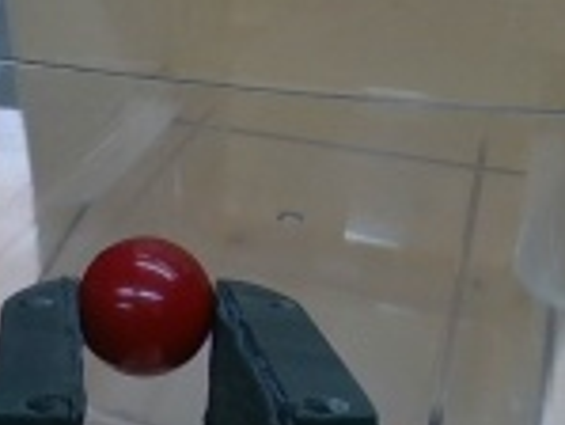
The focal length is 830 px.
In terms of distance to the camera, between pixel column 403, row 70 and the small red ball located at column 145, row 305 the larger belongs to pixel column 403, row 70.
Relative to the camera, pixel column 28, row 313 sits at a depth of 9.1 cm.
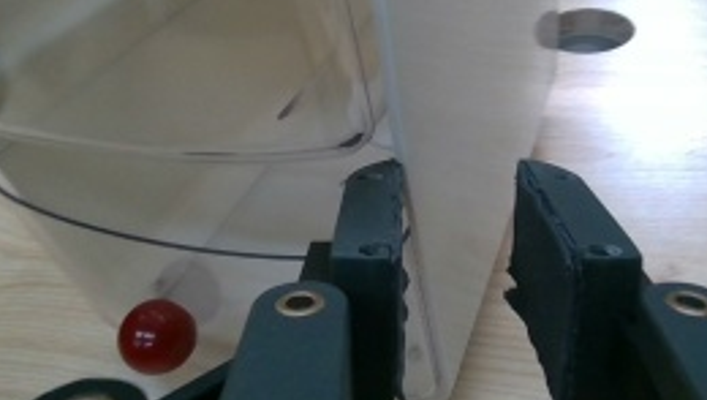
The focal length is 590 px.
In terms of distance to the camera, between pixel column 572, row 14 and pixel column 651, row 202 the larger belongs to pixel column 572, row 14.
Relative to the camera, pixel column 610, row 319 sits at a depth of 6.9 cm.
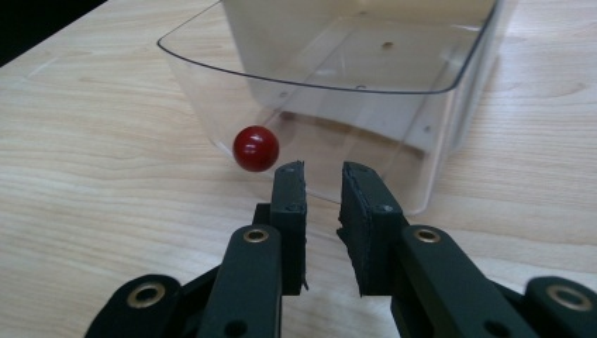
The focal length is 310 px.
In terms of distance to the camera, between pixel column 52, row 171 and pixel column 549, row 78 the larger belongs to pixel column 52, row 171.
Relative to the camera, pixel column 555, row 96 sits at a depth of 18.2 cm.
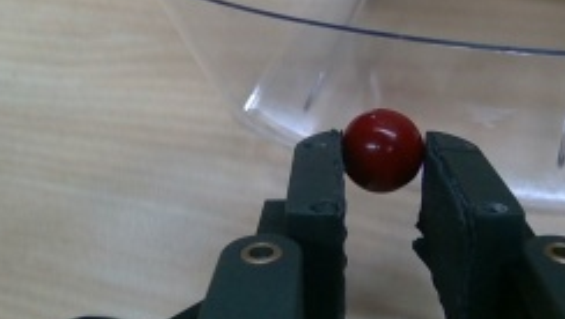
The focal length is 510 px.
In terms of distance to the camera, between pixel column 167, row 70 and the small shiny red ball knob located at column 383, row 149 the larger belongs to pixel column 167, row 70.
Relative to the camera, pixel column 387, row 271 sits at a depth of 13.1 cm.
